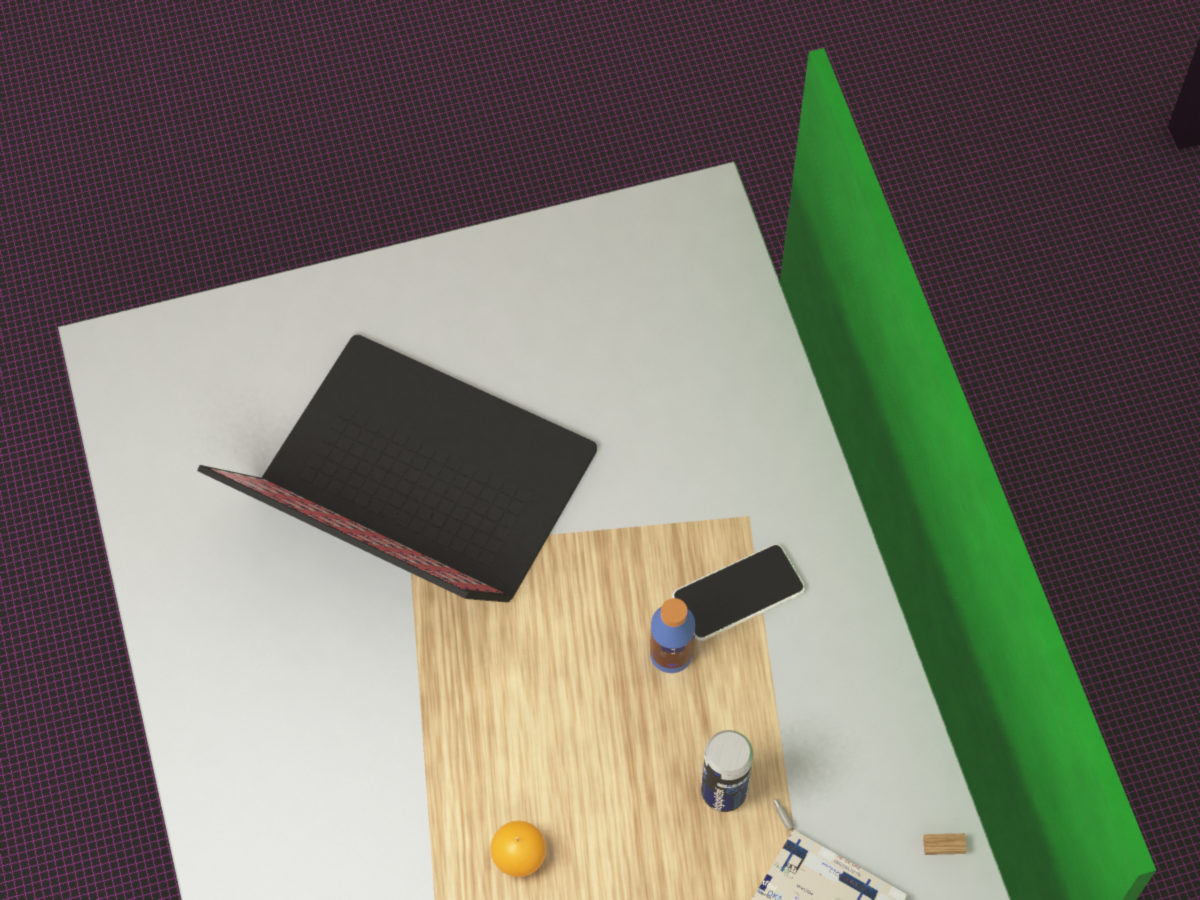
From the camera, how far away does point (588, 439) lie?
117.60 inches

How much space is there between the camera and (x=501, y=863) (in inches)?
106.77

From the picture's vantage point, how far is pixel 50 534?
3.715m

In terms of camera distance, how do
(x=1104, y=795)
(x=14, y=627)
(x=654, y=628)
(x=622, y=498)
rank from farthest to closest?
(x=14, y=627)
(x=622, y=498)
(x=654, y=628)
(x=1104, y=795)

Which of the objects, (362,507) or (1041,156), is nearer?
(362,507)

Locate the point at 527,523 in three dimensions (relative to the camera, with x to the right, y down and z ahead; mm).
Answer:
(-87, 89, 2935)

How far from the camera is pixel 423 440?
2.986m

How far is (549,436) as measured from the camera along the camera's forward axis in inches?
117.65

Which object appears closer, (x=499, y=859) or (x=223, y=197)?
(x=499, y=859)

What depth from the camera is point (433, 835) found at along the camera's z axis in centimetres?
277.1

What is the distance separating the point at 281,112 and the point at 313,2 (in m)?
0.231

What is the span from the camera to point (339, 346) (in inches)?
120.47

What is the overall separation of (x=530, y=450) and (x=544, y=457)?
0.020 metres

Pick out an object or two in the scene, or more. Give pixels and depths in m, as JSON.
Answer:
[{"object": "plug", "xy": [783, 815], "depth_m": 2.771}, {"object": "block", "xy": [944, 844], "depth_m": 2.754}]

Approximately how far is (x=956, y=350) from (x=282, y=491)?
4.471ft

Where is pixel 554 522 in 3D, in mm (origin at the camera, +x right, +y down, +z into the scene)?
(-55, 88, 2937)

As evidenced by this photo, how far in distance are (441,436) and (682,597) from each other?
1.190ft

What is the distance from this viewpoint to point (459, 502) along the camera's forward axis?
2947 millimetres
